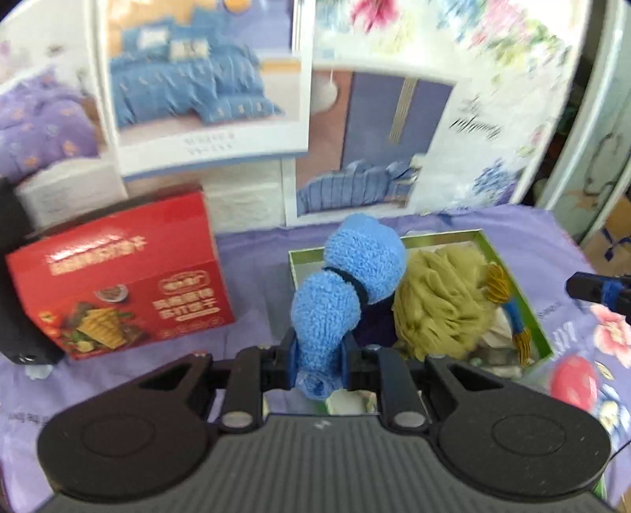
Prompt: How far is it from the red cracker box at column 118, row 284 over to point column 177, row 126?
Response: 0.161m.

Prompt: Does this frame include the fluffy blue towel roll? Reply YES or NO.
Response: YES.

